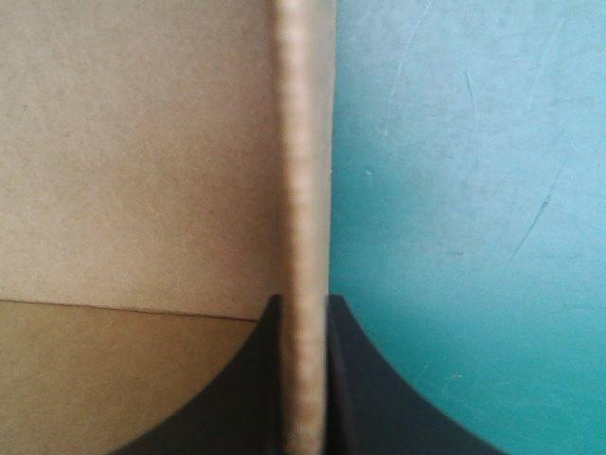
Q1. For this photo, is pixel (x=399, y=45) or pixel (x=401, y=336) closer to the camera?
A1. pixel (x=399, y=45)

Q2. For this image, determine the depth of pixel (x=510, y=429). [cm] Just the number.
A2. 20.2

Q3. depth of pixel (x=223, y=427)
[cm] Just the number.
A3. 6.5

Q4. How far is pixel (x=97, y=124) from me, looking through this camera (cm)? Just the number.
A4. 17.9

Q5. How far away from the viewer does pixel (x=591, y=51) sit (cm)? Just the number.
A5. 16.4

Q6. Find the depth of pixel (x=493, y=327). [cm] Just the number.
A6. 19.1

Q7. From pixel (x=510, y=429), how far is pixel (x=97, y=124) (cm)? Just the number.
A7. 21.1

Q8. What's the straight distance from pixel (x=401, y=336) over to pixel (x=591, y=51) (cm)? Just the number.
A8. 12.7

